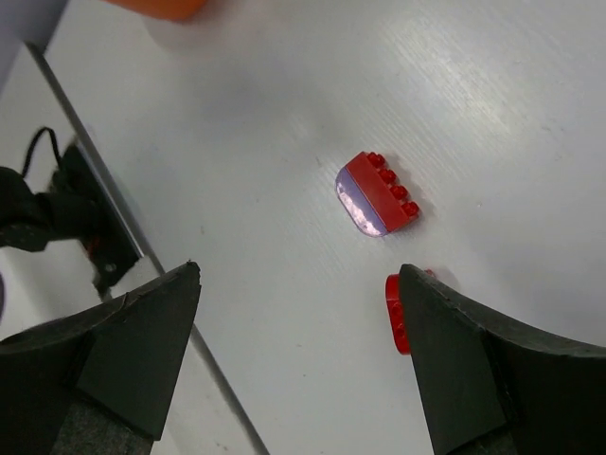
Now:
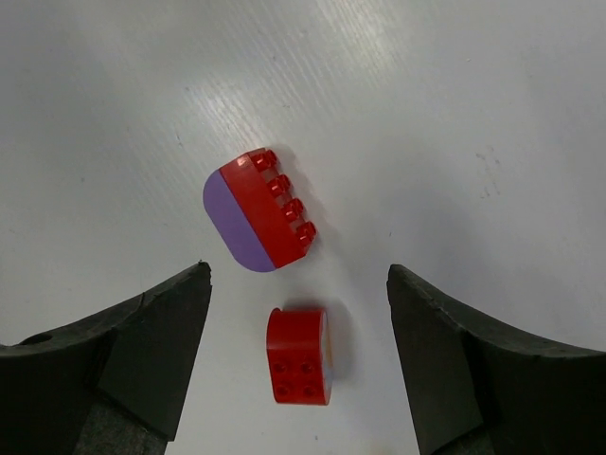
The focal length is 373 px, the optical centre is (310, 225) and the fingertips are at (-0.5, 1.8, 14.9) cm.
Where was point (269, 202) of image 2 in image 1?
[381, 185]
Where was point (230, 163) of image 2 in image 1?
[352, 160]
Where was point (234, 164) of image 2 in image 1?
[354, 160]
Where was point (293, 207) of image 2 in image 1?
[398, 190]
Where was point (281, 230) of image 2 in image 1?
[391, 205]
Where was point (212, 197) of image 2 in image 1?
[341, 184]
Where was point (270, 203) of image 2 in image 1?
[382, 186]
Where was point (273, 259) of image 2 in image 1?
[386, 226]
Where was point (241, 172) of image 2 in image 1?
[360, 164]
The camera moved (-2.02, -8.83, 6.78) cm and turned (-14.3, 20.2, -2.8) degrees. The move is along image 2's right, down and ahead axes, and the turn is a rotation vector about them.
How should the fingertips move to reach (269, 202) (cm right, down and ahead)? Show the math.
Same point in image 1: (381, 185)
Lens distortion: small
With the camera's turn undone = (381, 185) rotated by (14.3, -20.2, 2.8) degrees = (252, 86)
Shift in y = 86 - 202 = -116 px
Pixels from centre = 86 - 225 = -139 px
Depth = (focal length × move down - pixels from centre × move ahead) / shift = (373 × (-8.83) - (-139) × 6.78) / (-116) = (-3293.59 - (-942.42)) / (-116) = -2351.17 / (-116) = 20.3 cm
Right of the camera = (x - centre x) × depth / focal length = (269 - 310) × 20.3 / 373 = -2.2 cm
Down from the camera = (y - centre y) × depth / focal length = (202 - 225) × 20.3 / 373 = -1.3 cm
Offset = (right, down, depth) - fingertips = (-2.2, -1.3, 20.3) - (-0.5, 1.8, 14.9) = (-1.7, -3.1, 5.4) cm
Between the fingers? no
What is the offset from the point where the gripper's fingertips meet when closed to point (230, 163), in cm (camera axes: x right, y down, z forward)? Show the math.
Same point in image 1: (352, 160)
Lens distortion: small
With the camera's turn undone = (352, 160) rotated by (14.3, -20.2, 2.8) degrees = (222, 53)
Shift in y = 53 - 163 = -110 px
Pixels from centre = 53 - 225 = -172 px
Depth = (focal length × move down - pixels from centre × move ahead) / shift = (373 × (-8.83) - (-172) × 6.78) / (-110) = (-3293.59 - (-1166.16)) / (-110) = -2127.43 / (-110) = 19.3 cm
Right of the camera = (x - centre x) × depth / focal length = (230 - 310) × 19.3 / 373 = -4.1 cm
Down from the camera = (y - centre y) × depth / focal length = (163 - 225) × 19.3 / 373 = -3.2 cm
Offset = (right, down, depth) - fingertips = (-4.1, -3.2, 19.3) - (-0.5, 1.8, 14.9) = (-3.6, -5.0, 4.4) cm
Between the fingers? no
